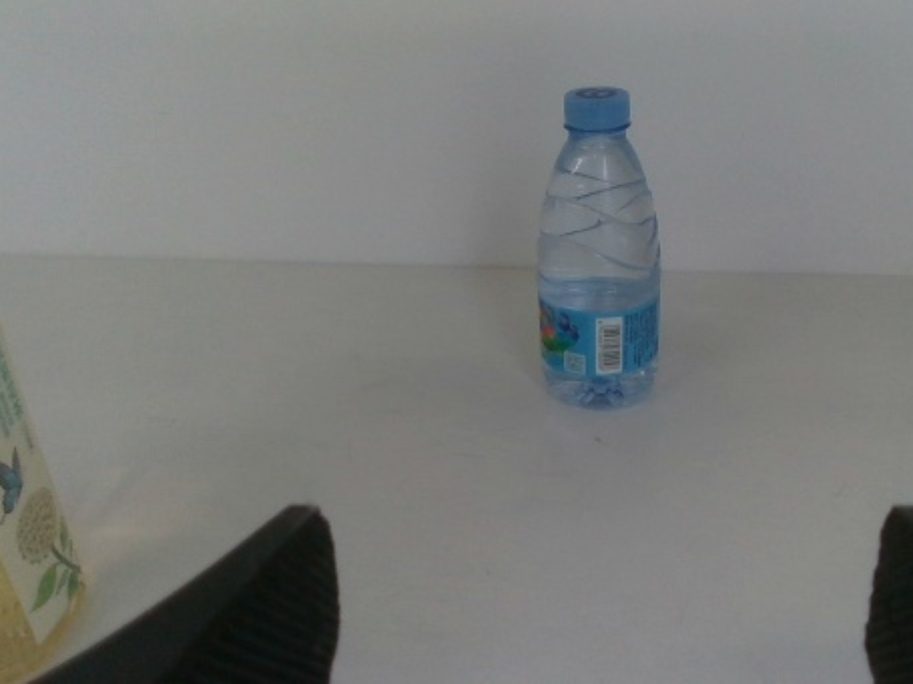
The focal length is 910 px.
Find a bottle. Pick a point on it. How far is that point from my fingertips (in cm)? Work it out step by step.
Where the fingertips would meet: pixel (609, 564), depth ≈ 11.9 cm
Bottle: pixel (596, 239), depth ≈ 45.3 cm
Forward = object depth - fingertip depth = 45.3 - 11.9 = 33.4 cm
Right of the fingertips ≈ 1.3 cm
Down from the fingertips ≈ -7.3 cm
Total distance = √(forward² + right² + down²) = √(33.4² + 1.3² + (-7.3)²) = 34.2 cm
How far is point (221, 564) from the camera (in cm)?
9.7
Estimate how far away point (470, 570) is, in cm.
38.8
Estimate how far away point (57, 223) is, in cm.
68.8
